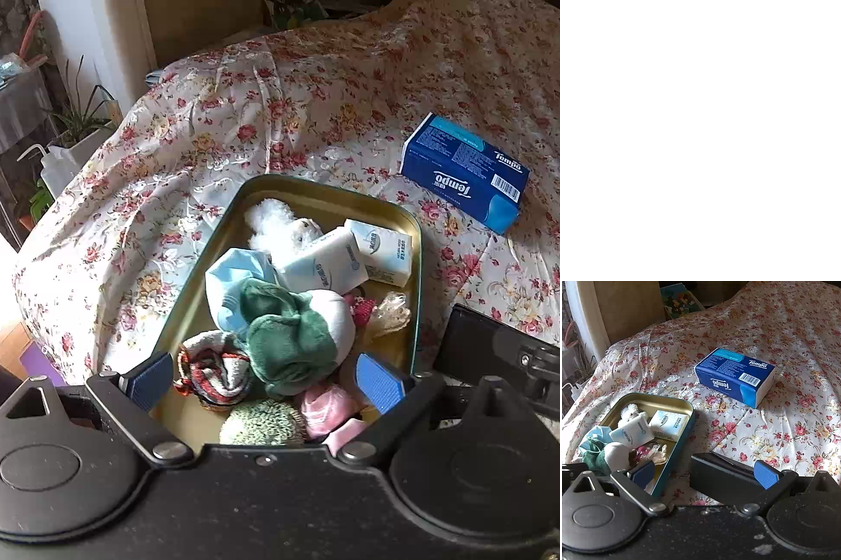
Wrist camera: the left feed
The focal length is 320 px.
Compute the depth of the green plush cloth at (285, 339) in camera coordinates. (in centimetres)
~19.3 cm

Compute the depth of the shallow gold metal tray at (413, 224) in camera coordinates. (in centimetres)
~31.7 cm

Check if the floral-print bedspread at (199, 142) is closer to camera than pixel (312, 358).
no

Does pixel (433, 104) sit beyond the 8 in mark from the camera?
yes

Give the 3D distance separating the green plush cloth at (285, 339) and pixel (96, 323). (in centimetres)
~19.4 cm

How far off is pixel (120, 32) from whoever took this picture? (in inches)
~13.7 in

